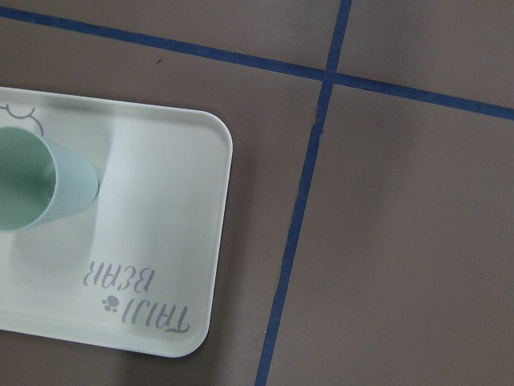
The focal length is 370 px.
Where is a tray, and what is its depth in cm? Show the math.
Position in the image: (161, 242)
Endpoints: (89, 343), (118, 101)
Size in pixels = √((118 - 89)² + (343 - 101)²) = 244 px
Actual size ≈ 22.6 cm
Depth = focal length · actual size / size in pixels = 370 · 22.6 / 244 = 34.3 cm
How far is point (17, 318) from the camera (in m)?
0.35
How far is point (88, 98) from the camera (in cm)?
34.5
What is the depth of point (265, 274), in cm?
34.1
